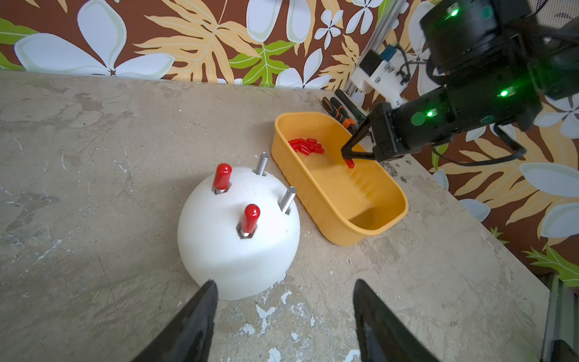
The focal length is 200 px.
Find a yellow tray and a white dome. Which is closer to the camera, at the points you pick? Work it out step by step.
Yellow tray: pixel (341, 231), depth ~ 27.6 cm
White dome: pixel (219, 251), depth ~ 14.9 cm
Depths: 14.9 < 27.6
Closer: white dome
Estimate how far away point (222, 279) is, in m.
0.16
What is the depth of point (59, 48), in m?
0.34
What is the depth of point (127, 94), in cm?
35.7
